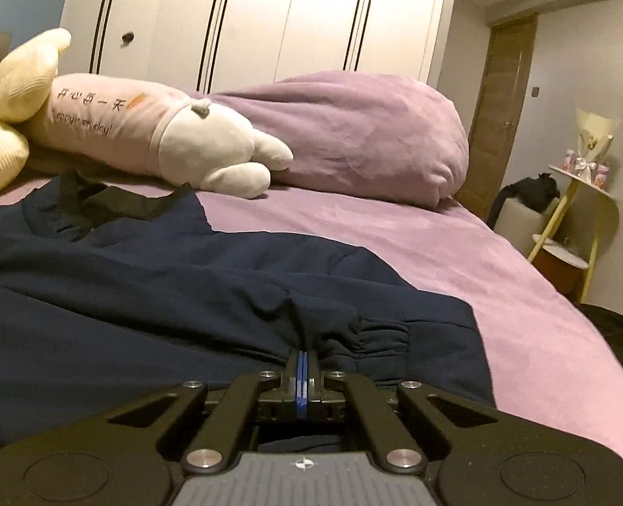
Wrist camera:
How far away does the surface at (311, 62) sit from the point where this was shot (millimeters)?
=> 1657
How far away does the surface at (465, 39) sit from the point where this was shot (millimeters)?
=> 2724
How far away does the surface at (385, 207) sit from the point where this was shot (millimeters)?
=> 530
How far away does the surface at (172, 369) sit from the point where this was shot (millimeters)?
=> 132
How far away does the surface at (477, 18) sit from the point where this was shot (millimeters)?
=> 2610
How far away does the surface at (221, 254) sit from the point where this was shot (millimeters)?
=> 240
